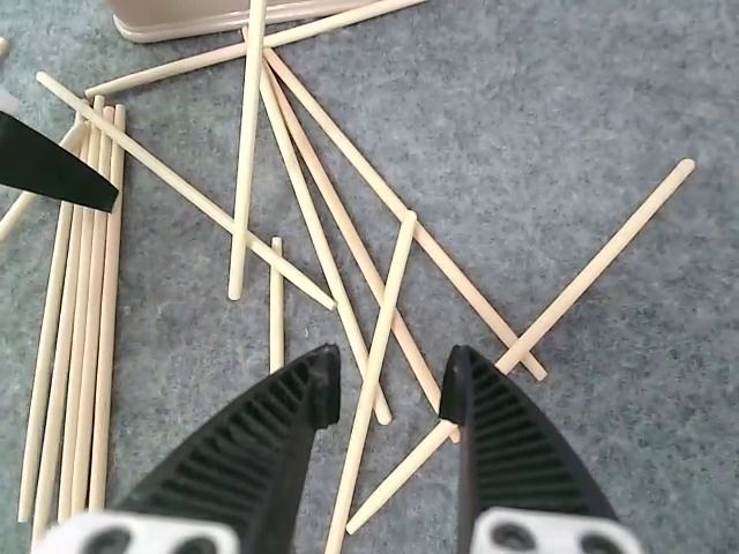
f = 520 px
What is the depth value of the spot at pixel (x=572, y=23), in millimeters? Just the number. 232
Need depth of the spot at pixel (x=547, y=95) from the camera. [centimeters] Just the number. 22.6
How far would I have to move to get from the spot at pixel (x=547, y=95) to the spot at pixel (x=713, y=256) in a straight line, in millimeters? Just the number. 93
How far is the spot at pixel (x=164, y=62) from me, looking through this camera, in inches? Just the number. 10.2
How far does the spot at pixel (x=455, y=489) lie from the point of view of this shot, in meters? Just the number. 0.193
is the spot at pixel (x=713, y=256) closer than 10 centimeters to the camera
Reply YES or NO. NO.
